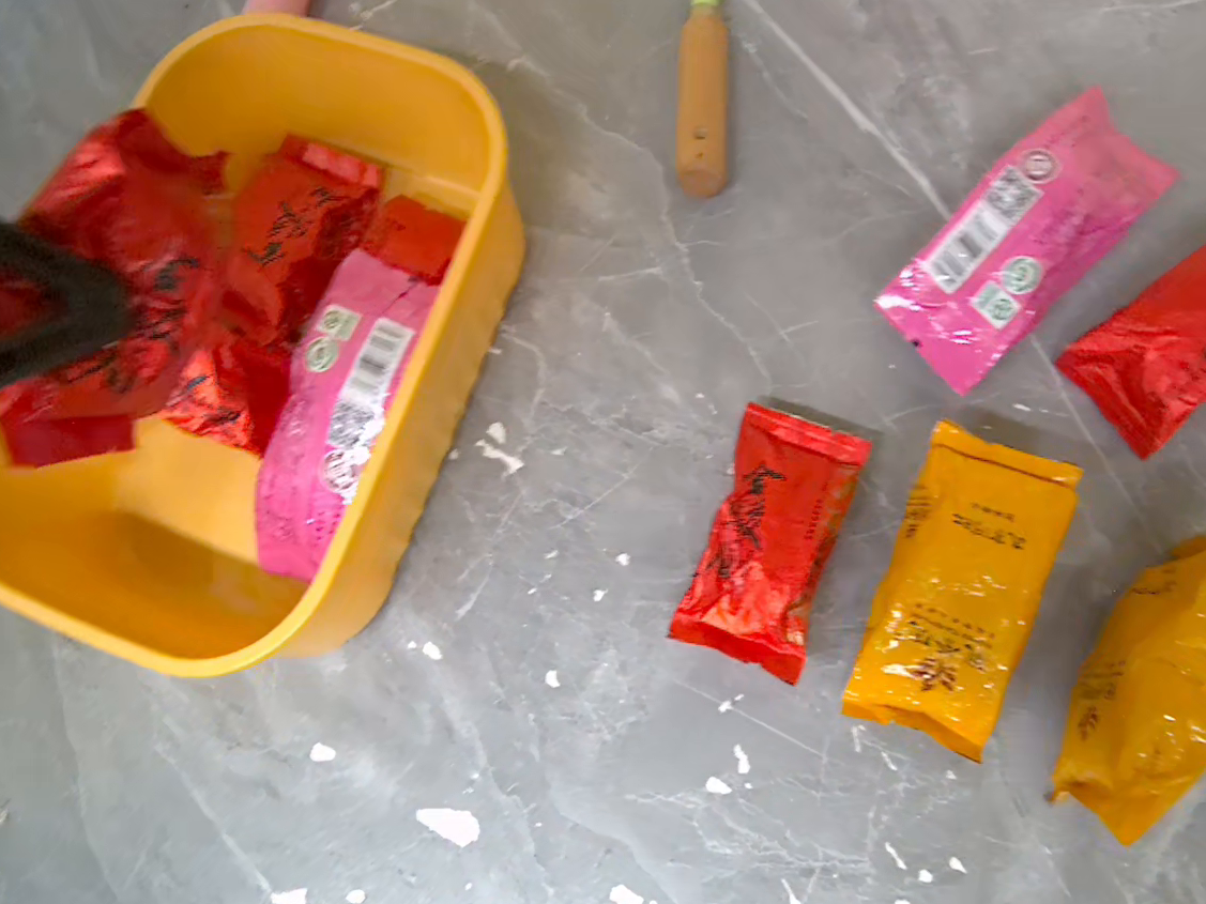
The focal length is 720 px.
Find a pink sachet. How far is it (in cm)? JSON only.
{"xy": [1017, 231], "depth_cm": 29.0}
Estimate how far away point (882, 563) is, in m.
0.307
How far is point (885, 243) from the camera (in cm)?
33.6
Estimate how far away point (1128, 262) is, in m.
0.326
